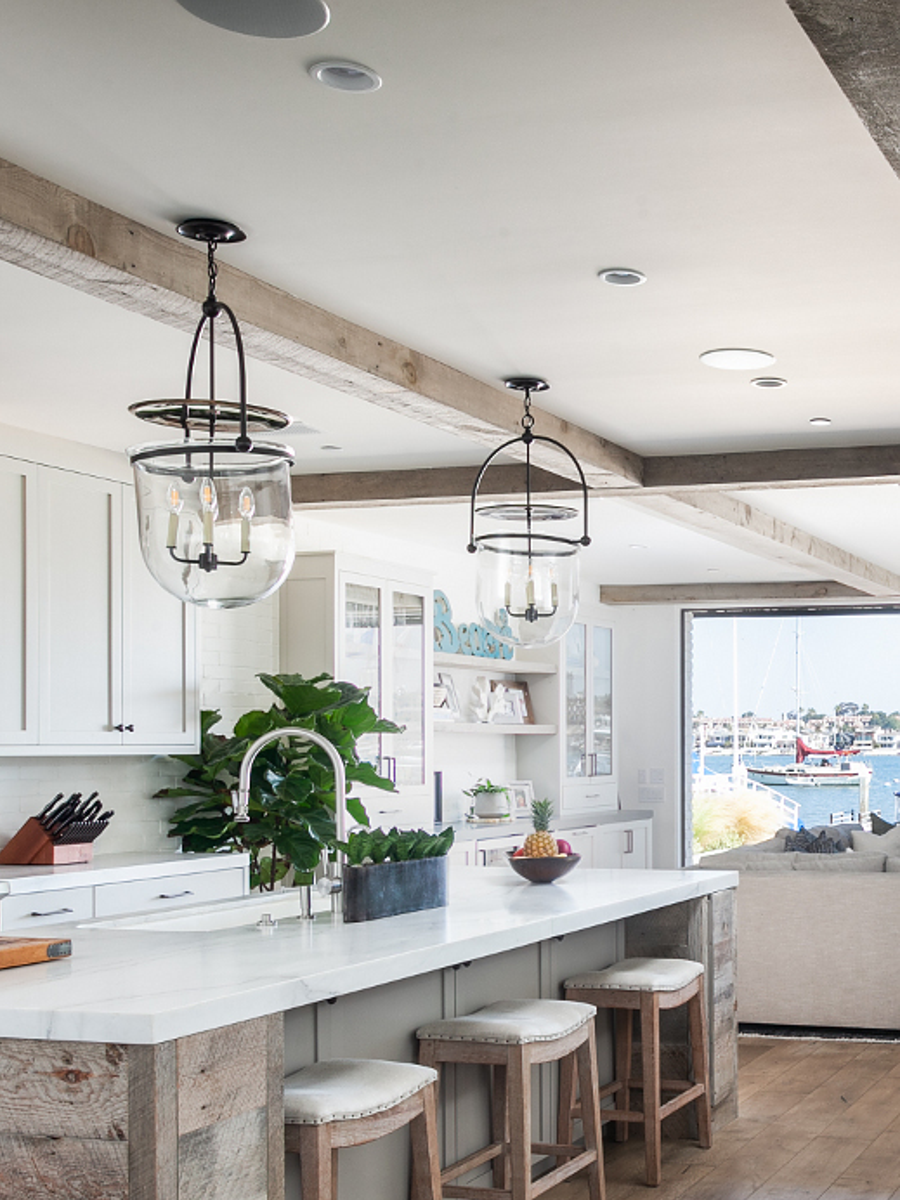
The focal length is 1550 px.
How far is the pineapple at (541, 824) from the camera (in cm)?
485.5
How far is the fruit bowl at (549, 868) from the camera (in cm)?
483.2
